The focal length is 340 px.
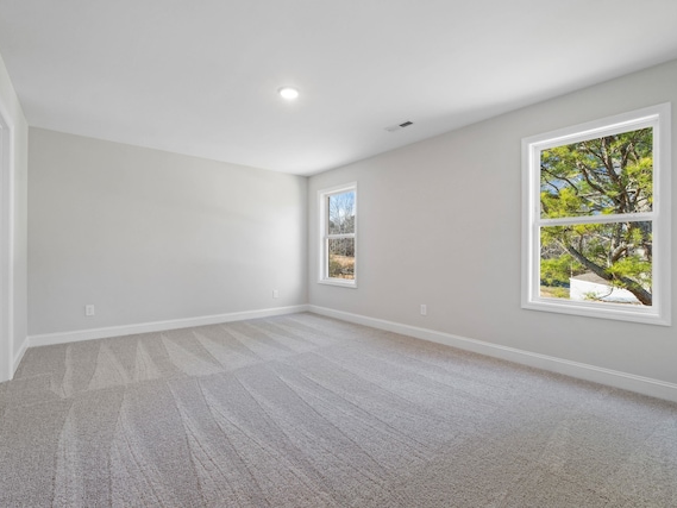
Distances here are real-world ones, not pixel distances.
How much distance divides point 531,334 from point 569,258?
79cm

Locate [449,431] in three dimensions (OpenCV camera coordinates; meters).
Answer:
(0.68, 1.09, 2.08)

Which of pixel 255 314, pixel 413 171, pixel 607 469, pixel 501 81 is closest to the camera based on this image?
pixel 607 469

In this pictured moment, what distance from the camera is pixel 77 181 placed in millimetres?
3919

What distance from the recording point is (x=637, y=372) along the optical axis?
2683 mm

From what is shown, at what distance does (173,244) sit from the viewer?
15.1ft

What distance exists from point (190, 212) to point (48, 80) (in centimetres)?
222

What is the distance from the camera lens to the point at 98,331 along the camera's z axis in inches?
158

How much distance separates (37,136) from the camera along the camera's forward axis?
3.68m

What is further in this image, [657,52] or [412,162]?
[412,162]

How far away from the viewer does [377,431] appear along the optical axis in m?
2.05

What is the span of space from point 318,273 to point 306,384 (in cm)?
322

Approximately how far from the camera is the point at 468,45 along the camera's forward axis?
232 cm

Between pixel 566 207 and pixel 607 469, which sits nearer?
pixel 607 469

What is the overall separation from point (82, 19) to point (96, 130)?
2147 mm

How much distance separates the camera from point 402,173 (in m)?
4.48

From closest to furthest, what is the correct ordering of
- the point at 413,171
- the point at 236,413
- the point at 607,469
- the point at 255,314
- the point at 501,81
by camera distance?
the point at 607,469
the point at 236,413
the point at 501,81
the point at 413,171
the point at 255,314

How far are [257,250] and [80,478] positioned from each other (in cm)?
405

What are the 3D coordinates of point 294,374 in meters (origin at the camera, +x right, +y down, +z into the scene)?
(-0.39, 1.07, 2.97)

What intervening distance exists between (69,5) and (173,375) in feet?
8.84

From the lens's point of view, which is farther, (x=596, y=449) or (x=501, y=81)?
(x=501, y=81)

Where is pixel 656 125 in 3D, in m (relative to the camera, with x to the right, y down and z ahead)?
(2.44, -0.99, 2.65)

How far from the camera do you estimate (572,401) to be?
2516 millimetres
